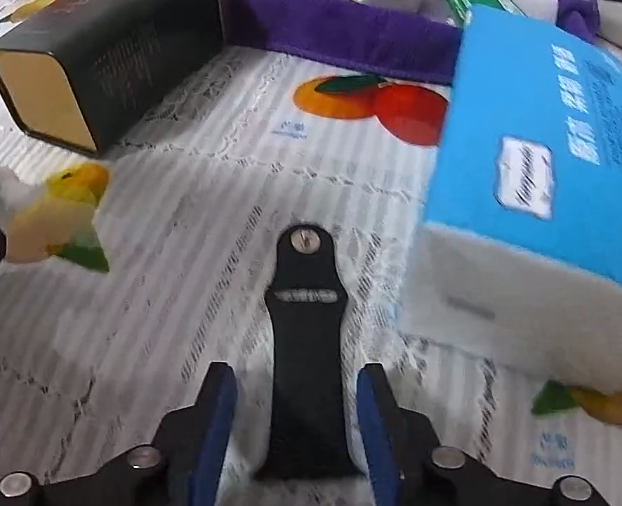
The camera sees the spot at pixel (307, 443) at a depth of 12 centimeters.
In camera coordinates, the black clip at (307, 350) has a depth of 13 centimeters.
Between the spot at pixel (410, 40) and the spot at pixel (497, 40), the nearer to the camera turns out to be the spot at pixel (497, 40).
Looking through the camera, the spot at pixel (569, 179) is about 10 centimeters away.
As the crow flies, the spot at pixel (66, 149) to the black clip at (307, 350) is 17 centimeters.
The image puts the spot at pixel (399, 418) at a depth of 9 centimeters.
